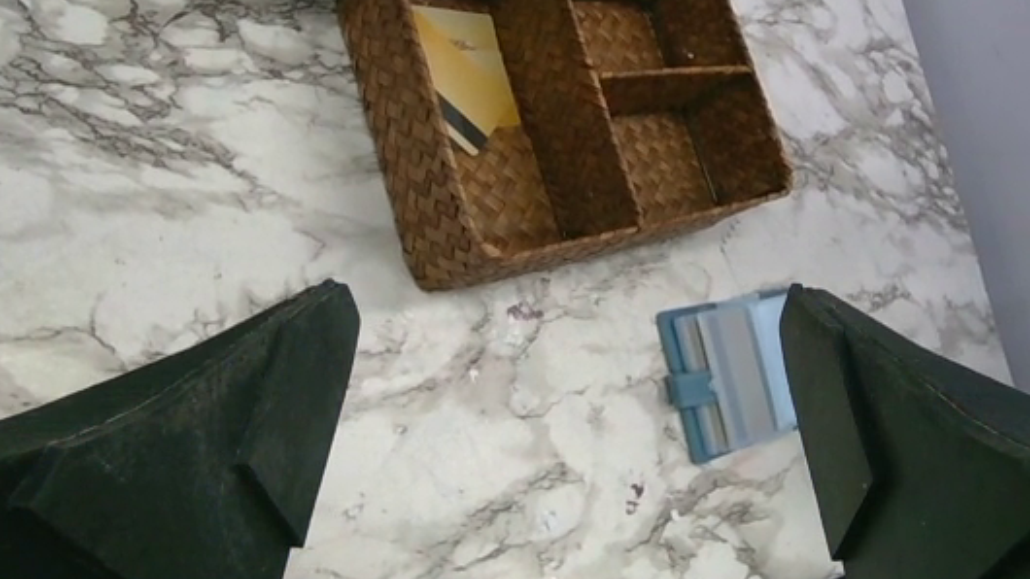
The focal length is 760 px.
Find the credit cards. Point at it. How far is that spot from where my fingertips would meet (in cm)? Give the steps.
Where the fingertips would meet: at (566, 306), depth ≈ 14.9 cm
Credit cards: at (469, 68), depth ≈ 48.6 cm
Ahead = object depth - fingertip depth = 48.6 - 14.9 = 33.7 cm
Right of the fingertips ≈ -7.7 cm
Down from the fingertips ≈ -10.9 cm
Straight-line distance = √(ahead² + right² + down²) = √(33.7² + (-7.7)² + (-10.9)²) = 36.2 cm
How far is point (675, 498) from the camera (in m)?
0.49
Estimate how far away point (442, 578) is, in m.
0.39
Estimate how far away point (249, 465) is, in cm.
10.7
